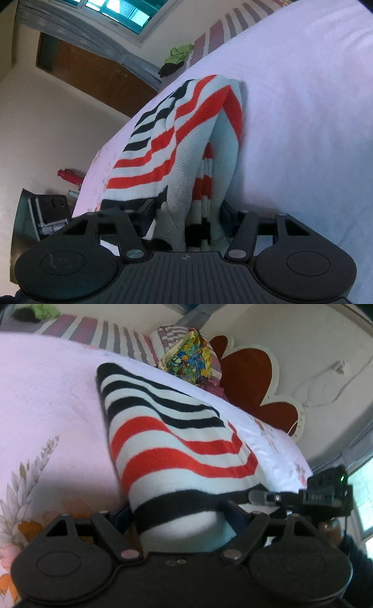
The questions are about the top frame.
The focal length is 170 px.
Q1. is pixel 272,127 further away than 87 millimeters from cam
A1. yes

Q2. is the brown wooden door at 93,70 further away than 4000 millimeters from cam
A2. no

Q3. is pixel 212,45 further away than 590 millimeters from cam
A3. yes

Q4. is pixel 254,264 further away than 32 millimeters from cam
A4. yes

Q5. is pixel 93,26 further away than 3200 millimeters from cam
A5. no

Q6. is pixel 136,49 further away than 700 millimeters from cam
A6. yes

